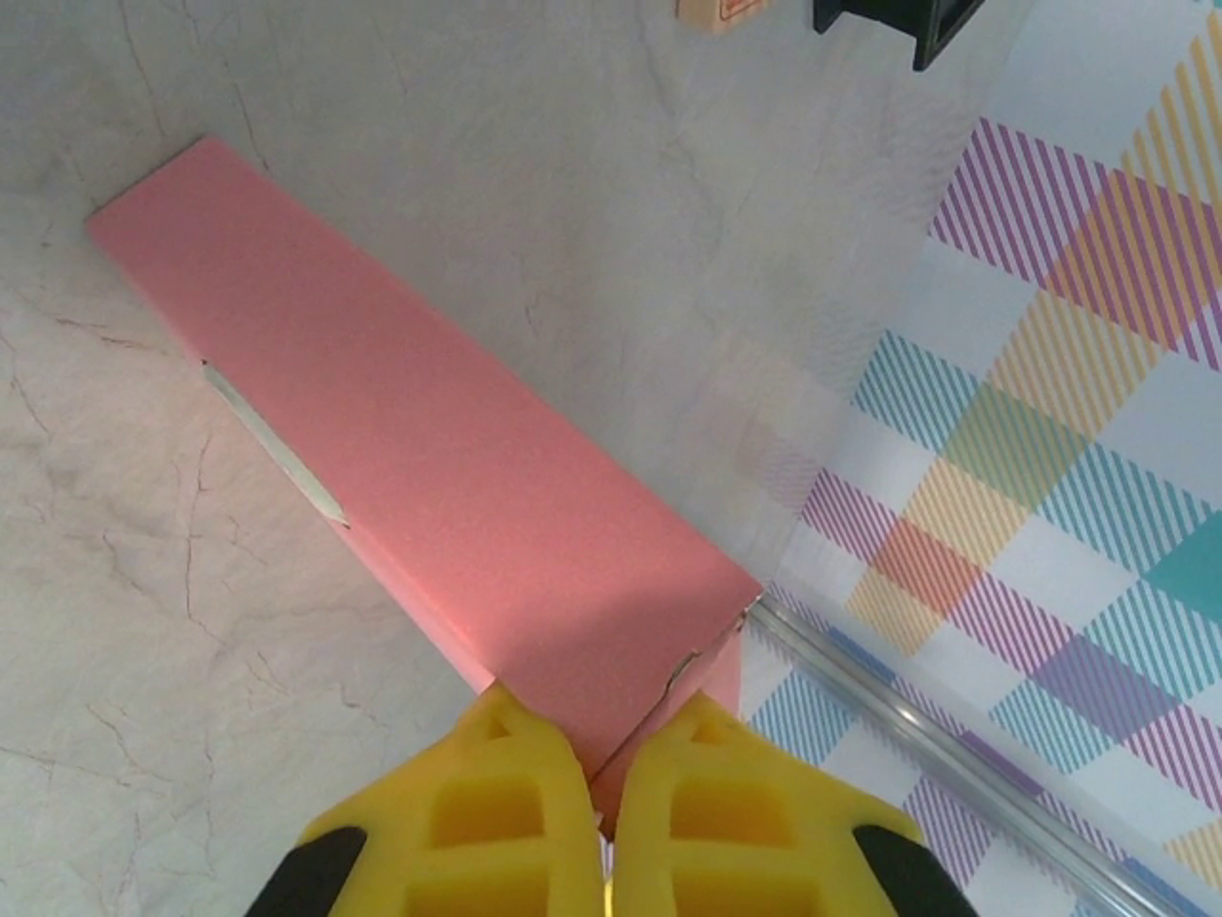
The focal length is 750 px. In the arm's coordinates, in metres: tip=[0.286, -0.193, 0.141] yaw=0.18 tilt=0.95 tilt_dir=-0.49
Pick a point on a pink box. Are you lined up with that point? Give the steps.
Pink box: at (421, 459)
Spot straight below the gripper: (115, 284)
Offset right in the picture: about 0.008 m
Offset up in the picture: about 0.017 m (as if seen from straight overhead; perspective puts the point's pixel below the landing spot)
Picture right, in the arm's axes = (cos(yaw), sin(yaw)) = (cos(0.18), sin(0.18)) = (0.984, 0.179)
Picture up, in the arm's axes = (-sin(yaw), cos(yaw)) = (-0.179, 0.984)
Move = offset right * picture right + offset up * picture up = 0.008 * (0.984, 0.179) + 0.017 * (-0.179, 0.984) = (0.005, 0.018) m
Target = tip + move = (0.286, -0.193) + (0.005, 0.018) = (0.291, -0.175) m
Length of the move = sqrt(0.005^2 + 0.018^2) = 0.019 m
Lined up (within 0.02 m)? 0.019 < 0.02, so yes
